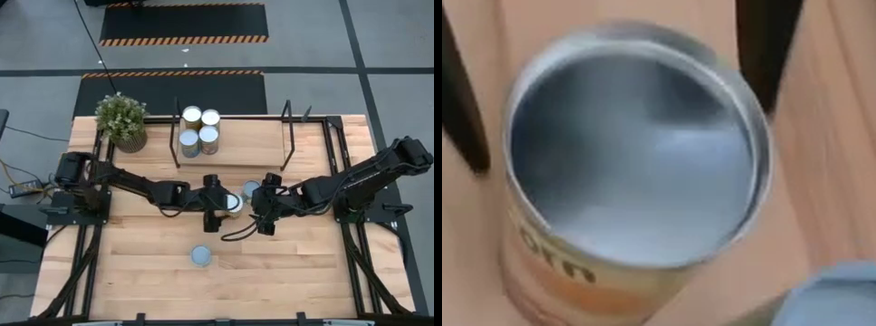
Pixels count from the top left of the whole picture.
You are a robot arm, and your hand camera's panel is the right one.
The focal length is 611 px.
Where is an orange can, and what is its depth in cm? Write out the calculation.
Pixel: (629, 168)
Edges: (507, 181), (767, 185)
Apparent span = sqrt((767 - 507)**2 + (185 - 181)**2) = 260 px
Actual span ~ 5.8 cm
Depth = focal length * actual span / apparent span = 611 * 5.8 / 260 = 13.6 cm
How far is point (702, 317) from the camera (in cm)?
25.1
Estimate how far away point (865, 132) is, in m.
0.292
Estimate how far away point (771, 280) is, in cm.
26.0
